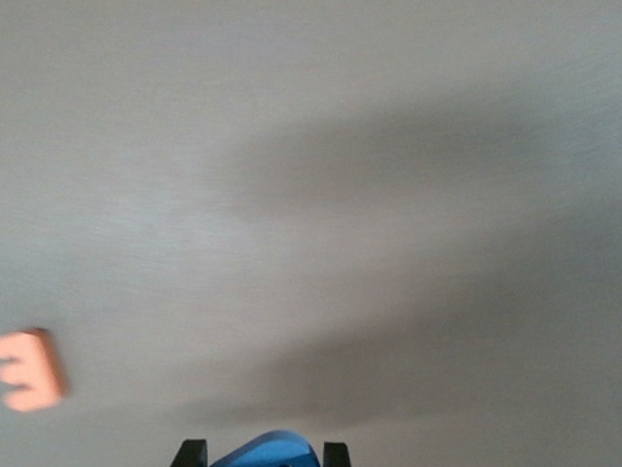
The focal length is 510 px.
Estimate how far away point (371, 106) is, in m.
0.189
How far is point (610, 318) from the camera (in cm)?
20.1
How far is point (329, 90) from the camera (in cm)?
18.9
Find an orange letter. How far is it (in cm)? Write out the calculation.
Position in the image: (32, 370)
Opposite edges: (14, 332), (39, 408)
Apparent size = √((39 - 14)² + (408 - 332)²) = 80 px
Real size ≈ 3.4 cm
Depth = focal length × real size / apparent size = 510 × 3.4 / 80 = 21.7 cm
